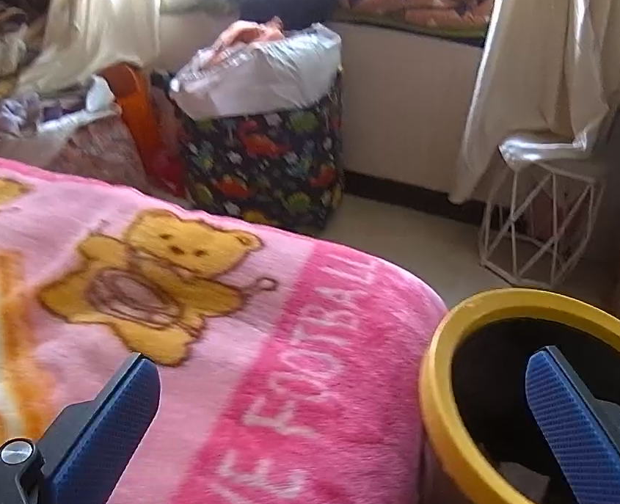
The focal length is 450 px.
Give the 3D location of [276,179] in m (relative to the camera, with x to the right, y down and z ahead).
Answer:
(-0.095, -0.207, 1.278)

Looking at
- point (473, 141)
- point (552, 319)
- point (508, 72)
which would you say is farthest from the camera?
point (473, 141)

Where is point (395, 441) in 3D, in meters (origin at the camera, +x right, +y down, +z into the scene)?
(0.062, 0.140, 0.310)

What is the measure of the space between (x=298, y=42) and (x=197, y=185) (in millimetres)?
541

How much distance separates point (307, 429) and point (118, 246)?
0.270 m

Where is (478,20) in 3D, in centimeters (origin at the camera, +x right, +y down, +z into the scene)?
(53.1, -74.0, 124.0)

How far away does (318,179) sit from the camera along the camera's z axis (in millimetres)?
1341

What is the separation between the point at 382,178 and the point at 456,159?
28.7 cm

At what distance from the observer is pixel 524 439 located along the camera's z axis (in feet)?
1.403

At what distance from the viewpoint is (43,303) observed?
356 millimetres

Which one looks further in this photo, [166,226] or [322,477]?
[166,226]

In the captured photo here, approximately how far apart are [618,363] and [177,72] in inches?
69.62

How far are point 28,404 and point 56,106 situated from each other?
121.2 cm

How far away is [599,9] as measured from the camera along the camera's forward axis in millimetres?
903

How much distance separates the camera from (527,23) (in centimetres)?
106.3

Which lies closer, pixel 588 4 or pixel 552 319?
pixel 552 319

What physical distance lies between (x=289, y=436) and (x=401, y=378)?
11.1cm

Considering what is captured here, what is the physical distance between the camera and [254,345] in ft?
1.205

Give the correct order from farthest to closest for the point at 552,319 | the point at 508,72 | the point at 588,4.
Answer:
1. the point at 508,72
2. the point at 588,4
3. the point at 552,319

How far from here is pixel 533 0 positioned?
1.024 m

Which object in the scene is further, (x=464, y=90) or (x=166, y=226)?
(x=464, y=90)

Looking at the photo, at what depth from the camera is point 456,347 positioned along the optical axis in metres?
0.344

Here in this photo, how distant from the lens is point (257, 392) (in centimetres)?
32.1
